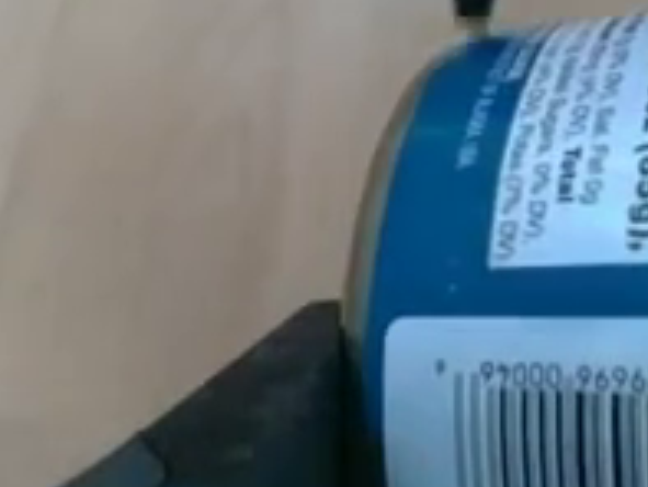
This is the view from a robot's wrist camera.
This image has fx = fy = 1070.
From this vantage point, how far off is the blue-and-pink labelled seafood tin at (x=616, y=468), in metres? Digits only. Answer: 0.08
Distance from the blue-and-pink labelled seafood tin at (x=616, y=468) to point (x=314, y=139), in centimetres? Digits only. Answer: 14
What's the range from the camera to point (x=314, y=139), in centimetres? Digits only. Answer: 21
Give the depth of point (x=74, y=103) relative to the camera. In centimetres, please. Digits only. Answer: 20
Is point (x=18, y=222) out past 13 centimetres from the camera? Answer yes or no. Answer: Yes.
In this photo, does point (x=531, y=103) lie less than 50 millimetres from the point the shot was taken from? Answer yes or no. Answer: No.
